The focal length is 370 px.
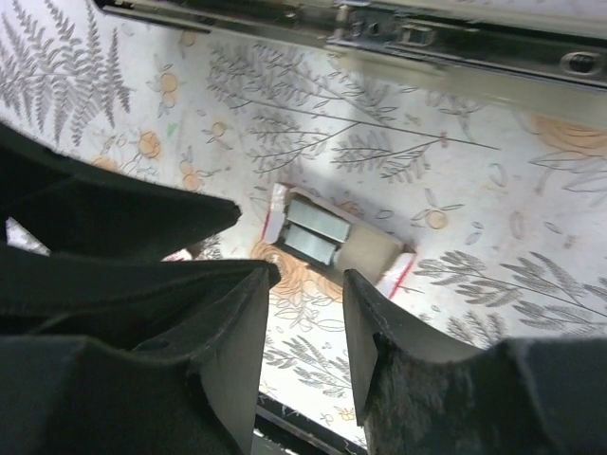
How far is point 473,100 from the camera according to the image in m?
0.158

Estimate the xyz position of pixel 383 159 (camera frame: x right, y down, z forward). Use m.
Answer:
(0.038, -0.035, 0.182)

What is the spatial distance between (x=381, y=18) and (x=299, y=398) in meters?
0.233

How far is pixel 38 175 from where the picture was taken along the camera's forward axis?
0.125 m

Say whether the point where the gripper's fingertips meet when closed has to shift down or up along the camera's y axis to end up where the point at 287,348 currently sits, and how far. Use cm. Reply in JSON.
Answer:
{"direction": "down", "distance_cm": 5.9}

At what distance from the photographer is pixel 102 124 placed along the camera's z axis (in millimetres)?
255

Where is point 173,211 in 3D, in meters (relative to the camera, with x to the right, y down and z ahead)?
(-0.058, -0.009, 0.162)

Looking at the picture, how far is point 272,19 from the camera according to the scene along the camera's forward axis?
162 mm

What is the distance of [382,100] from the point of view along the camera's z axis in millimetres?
174

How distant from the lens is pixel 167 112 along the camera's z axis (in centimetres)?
22.8

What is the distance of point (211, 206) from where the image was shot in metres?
0.172

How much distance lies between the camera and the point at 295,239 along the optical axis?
0.210 m

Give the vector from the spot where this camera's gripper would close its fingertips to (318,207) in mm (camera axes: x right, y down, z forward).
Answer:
(7, -32, 52)

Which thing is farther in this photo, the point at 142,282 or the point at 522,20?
the point at 522,20

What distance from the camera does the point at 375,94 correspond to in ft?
0.572

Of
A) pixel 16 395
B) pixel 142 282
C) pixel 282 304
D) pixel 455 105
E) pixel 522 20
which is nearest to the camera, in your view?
pixel 16 395

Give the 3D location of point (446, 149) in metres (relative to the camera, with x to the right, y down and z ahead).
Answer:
(0.063, -0.038, 0.169)

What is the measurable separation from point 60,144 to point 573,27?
12.61 inches

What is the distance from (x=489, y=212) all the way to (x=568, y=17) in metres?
0.079

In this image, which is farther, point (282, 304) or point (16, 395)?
point (282, 304)

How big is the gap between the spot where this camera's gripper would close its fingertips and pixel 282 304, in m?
0.094

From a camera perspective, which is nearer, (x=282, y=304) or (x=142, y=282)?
(x=142, y=282)

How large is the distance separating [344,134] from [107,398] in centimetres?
16.7

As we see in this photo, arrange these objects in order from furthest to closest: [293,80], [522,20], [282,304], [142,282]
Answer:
[282,304], [293,80], [522,20], [142,282]

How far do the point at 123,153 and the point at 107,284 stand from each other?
0.597 feet

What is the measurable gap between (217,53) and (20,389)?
0.672ft

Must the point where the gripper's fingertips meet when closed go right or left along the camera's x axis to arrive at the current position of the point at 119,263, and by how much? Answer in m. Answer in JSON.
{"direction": "left", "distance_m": 0.056}
